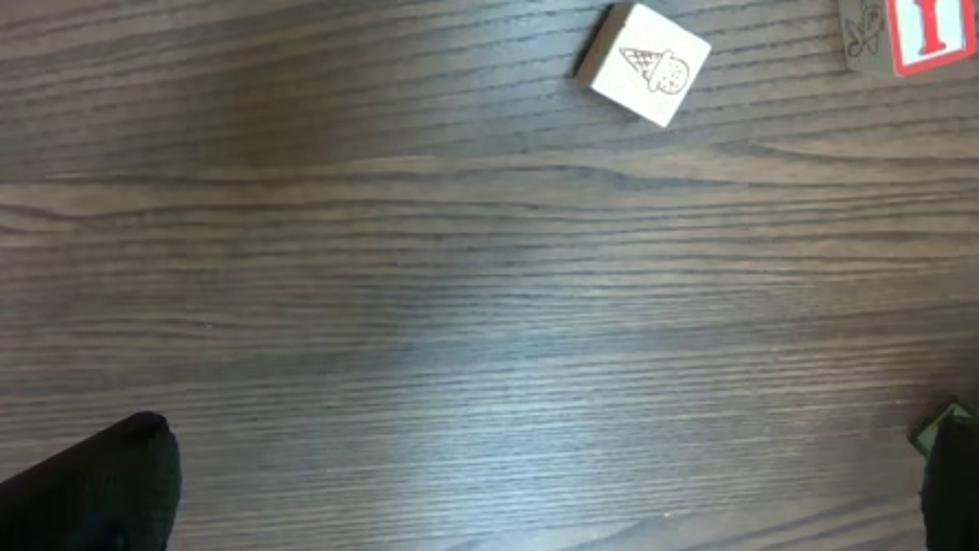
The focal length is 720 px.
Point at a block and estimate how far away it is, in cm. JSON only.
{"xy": [648, 55], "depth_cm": 22.6}
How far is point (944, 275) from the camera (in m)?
0.30
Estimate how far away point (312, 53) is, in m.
0.24
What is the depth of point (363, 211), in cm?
25.8
